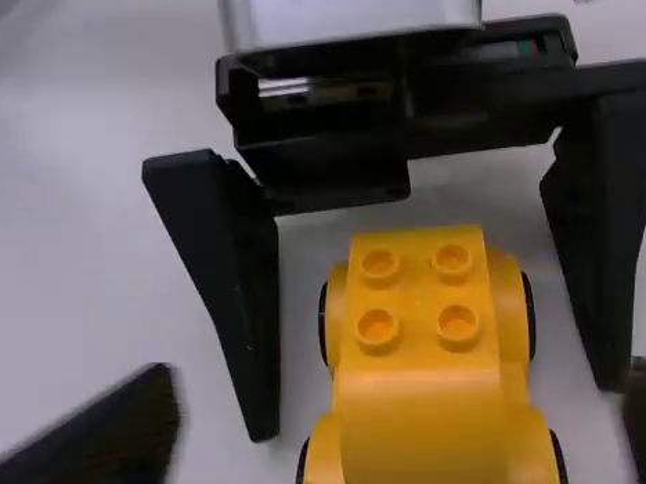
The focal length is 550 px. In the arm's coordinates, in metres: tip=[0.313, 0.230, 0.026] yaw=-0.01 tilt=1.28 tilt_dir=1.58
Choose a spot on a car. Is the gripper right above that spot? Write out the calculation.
Car: pixel (423, 367)
Where the gripper would land: (401, 409)
Offset right in the picture ≈ 0.004 m
Offset up in the picture ≈ 0.008 m
Picture right, in the arm's axes = (cos(yaw), sin(yaw)) = (cos(-0.01), sin(-0.01)) = (1.000, -0.010)
Picture up, in the arm's axes = (-sin(yaw), cos(yaw)) = (0.010, 1.000)
Move = offset right · picture right + offset up · picture up = 0.004 · (1.000, -0.010) + 0.008 · (0.010, 1.000) = (0.004, 0.008) m
New position = tip + move = (0.313, 0.230) + (0.004, 0.008) = (0.317, 0.238) m
Length of the move = √(0.004² + 0.008²) = 0.009 m
Lined up (within 0.02 m)? 0.009 < 0.02, so yes
